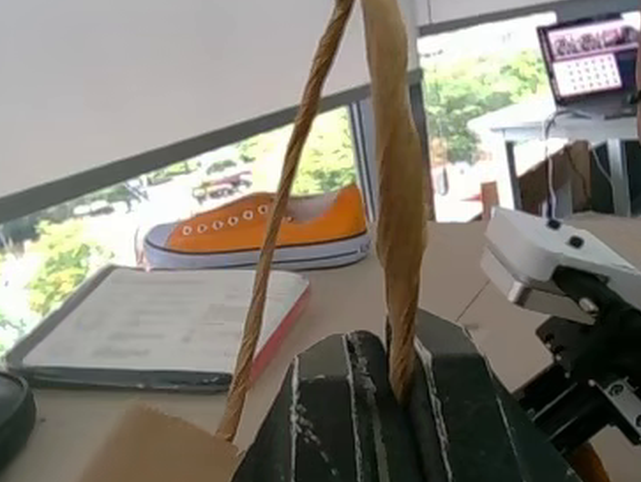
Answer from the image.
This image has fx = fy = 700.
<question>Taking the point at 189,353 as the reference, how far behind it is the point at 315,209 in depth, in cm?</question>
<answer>about 24 centimeters</answer>
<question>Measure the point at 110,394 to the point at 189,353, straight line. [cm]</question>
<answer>about 7 centimeters</answer>
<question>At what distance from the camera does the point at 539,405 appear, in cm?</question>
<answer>about 27 centimeters</answer>
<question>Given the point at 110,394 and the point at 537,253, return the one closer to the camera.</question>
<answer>the point at 537,253</answer>
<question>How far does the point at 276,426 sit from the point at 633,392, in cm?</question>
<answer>about 22 centimeters</answer>
